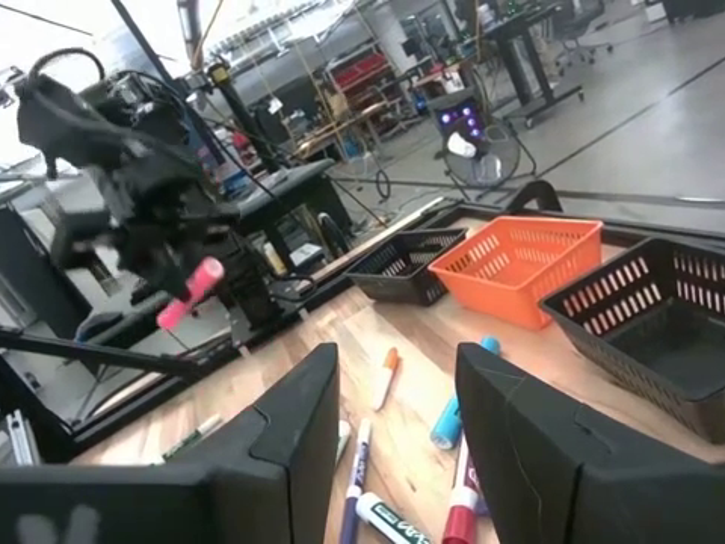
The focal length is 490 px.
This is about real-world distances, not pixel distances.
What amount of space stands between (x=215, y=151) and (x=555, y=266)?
89.5cm

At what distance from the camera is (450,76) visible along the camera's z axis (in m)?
3.813

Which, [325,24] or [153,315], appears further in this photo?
[325,24]

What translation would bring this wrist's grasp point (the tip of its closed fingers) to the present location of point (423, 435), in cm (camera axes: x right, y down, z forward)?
(4.1, 11.3, 28.4)

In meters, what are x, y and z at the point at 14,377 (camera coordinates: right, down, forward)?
(-0.486, 0.146, 0.665)

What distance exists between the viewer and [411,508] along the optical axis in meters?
0.335

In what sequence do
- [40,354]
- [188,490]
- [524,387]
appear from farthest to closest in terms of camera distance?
[40,354] → [524,387] → [188,490]

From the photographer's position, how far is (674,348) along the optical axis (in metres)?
0.348

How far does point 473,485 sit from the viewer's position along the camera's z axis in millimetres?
316

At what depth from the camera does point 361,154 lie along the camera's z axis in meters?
4.098

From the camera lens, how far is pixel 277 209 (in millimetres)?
1231

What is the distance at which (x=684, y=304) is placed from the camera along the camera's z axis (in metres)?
0.376

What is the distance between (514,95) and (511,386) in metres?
4.489

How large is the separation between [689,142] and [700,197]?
71.7 cm

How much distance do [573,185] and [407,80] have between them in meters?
1.716

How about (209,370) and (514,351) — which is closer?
(514,351)

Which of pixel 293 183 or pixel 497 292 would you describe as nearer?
pixel 497 292

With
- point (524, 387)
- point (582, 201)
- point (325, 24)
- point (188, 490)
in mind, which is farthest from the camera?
point (325, 24)

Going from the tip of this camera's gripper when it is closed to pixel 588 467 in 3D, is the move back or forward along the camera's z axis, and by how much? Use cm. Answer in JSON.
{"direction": "back", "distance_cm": 5.1}

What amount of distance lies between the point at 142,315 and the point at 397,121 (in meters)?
3.371

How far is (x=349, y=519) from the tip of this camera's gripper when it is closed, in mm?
280

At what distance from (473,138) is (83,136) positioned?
338.4cm

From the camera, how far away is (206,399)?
66.5 cm

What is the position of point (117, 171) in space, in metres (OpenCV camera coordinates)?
(-0.239, -0.098, 0.469)

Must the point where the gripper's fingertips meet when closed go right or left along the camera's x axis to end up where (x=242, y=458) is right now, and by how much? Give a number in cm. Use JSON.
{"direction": "left", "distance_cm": 2.2}

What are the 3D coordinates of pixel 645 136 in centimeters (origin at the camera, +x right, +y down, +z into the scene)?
(179.5, -85.8, 312.6)

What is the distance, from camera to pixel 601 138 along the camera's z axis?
135.23 inches
